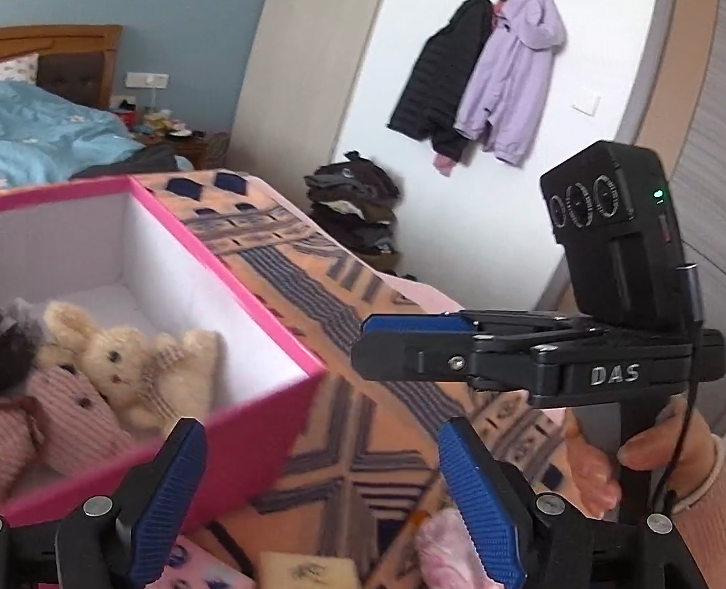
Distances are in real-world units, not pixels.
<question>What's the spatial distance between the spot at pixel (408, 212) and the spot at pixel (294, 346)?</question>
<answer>1.593 m</answer>
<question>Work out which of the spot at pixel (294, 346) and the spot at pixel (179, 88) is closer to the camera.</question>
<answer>the spot at pixel (294, 346)</answer>
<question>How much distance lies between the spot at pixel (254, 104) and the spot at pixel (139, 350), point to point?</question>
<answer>2.323 m</answer>
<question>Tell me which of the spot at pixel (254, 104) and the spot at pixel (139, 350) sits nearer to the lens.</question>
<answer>the spot at pixel (139, 350)</answer>
